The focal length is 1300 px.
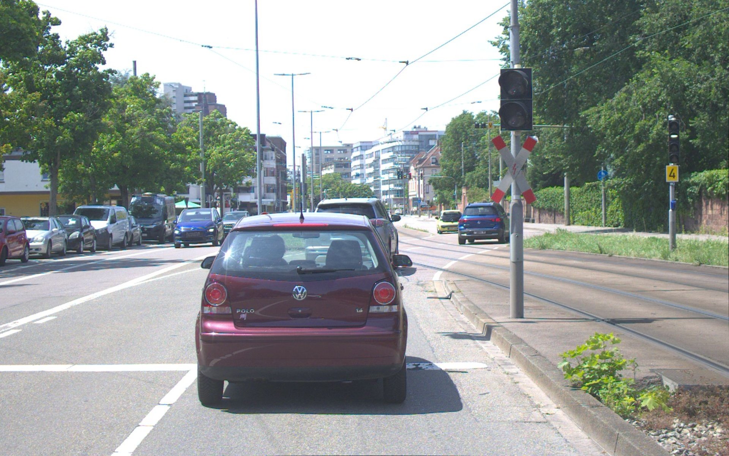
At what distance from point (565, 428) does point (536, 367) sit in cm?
242

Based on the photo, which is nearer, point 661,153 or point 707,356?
point 707,356

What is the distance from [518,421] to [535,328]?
5.49 m

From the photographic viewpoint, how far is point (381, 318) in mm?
9262

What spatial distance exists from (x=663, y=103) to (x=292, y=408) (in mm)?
46777

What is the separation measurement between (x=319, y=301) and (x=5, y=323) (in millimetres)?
9683

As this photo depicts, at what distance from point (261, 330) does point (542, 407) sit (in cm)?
236

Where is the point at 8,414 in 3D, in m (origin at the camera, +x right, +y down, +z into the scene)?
(-2.64, 1.41, 9.70)

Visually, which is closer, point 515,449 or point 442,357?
point 515,449

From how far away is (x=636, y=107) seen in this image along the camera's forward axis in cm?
5450

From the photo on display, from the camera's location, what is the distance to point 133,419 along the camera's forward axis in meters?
9.39

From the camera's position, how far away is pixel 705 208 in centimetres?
5270

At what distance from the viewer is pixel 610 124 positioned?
5513cm

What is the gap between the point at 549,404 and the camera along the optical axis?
1018cm

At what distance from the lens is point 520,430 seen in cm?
901

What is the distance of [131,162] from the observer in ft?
220

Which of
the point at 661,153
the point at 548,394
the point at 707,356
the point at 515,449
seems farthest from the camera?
the point at 661,153

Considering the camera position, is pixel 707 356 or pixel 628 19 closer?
pixel 707 356

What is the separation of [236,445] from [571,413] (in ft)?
8.82

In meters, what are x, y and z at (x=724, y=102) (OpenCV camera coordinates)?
(14.68, -4.87, 52.72)

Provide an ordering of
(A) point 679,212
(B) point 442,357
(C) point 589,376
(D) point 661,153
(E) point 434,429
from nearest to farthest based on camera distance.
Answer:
(E) point 434,429 < (C) point 589,376 < (B) point 442,357 < (D) point 661,153 < (A) point 679,212

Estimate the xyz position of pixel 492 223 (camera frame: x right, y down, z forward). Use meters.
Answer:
(5.06, -0.01, 50.63)

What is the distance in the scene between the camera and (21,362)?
509 inches
